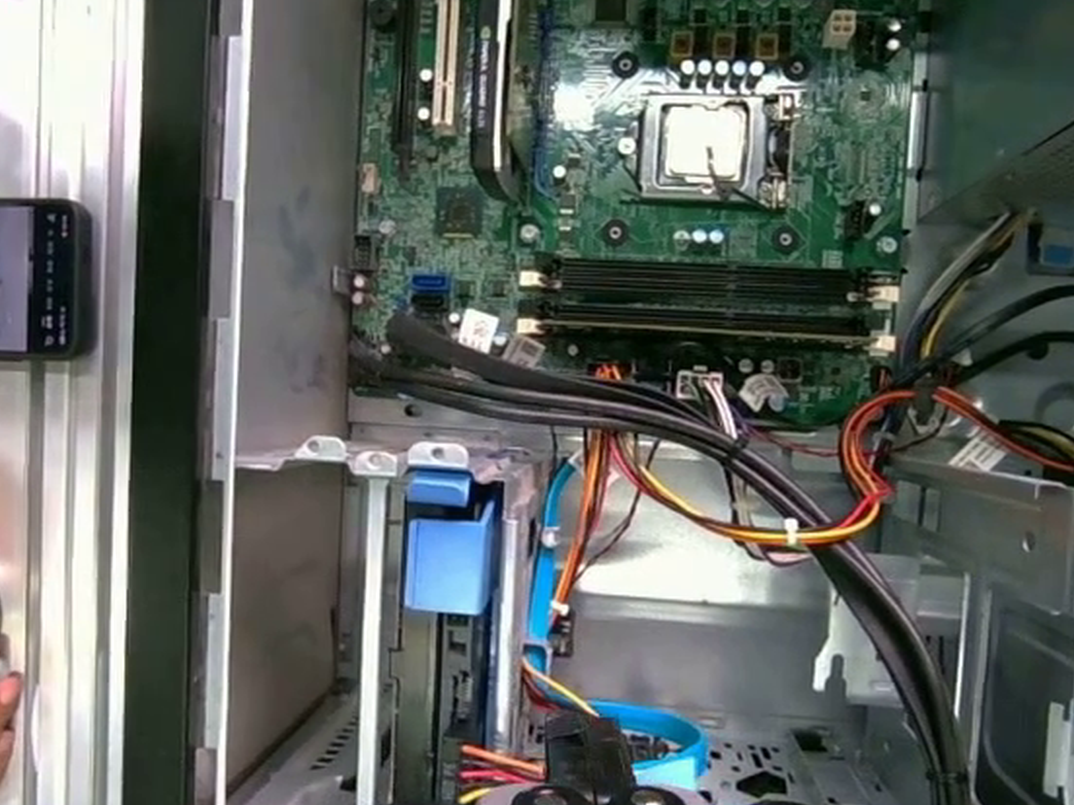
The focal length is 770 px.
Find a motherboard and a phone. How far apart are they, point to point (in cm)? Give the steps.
Motherboard: pixel (635, 170), depth ≈ 34.2 cm
Phone: pixel (2, 267), depth ≈ 38.1 cm
Gap in the image plane ≈ 31.3 cm
Depth gap = 38.1 - 34.2 = 3.9 cm
Straight-line distance = sqrt(gap in the image plane^2 + depth gap^2) = sqrt(31.3^2 + 3.9^2) = 31.5 cm
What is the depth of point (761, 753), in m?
0.347
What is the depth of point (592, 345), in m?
0.343
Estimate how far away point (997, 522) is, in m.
0.238
